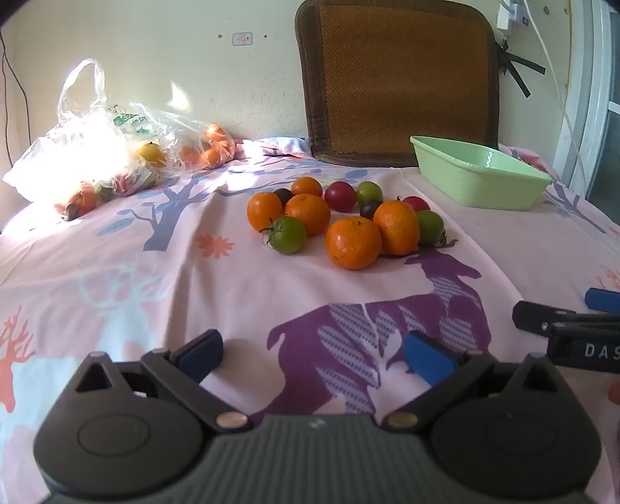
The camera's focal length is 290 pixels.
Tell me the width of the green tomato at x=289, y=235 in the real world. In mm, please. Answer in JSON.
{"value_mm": 28}
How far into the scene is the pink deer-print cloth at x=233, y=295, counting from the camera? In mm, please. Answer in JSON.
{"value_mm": 176}
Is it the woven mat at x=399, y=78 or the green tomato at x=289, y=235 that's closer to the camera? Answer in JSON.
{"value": "green tomato"}
